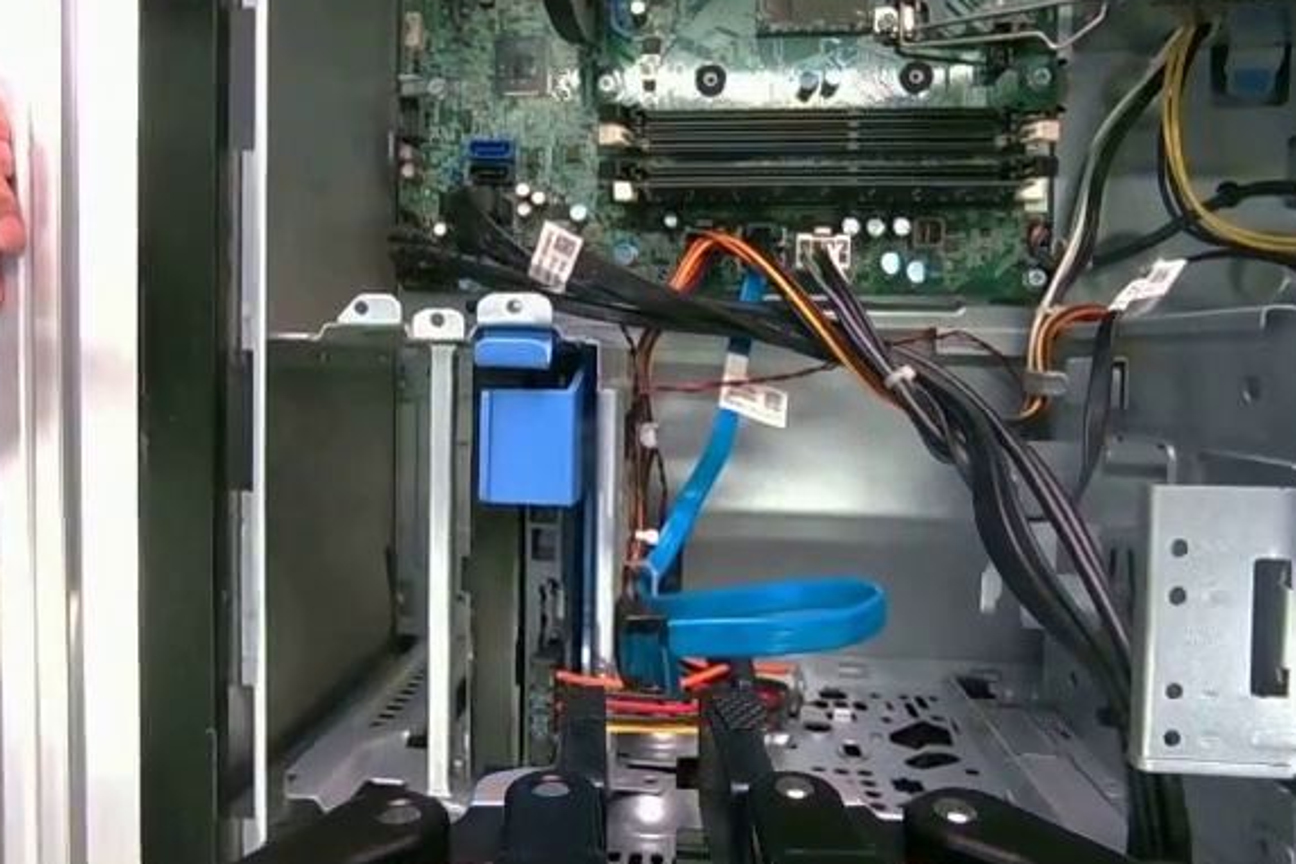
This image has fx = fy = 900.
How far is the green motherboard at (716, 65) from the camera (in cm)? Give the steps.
Real size ~ 24.3 cm
Opposite edges: (403, 65), (1057, 65)
Apparent size = 1057 - 403 = 654 px
Depth = focal length * real size / apparent size = 900 * 24.3 / 654 = 33.4 cm
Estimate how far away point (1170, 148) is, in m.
0.295
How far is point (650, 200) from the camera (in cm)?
33.0
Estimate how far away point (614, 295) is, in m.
0.277
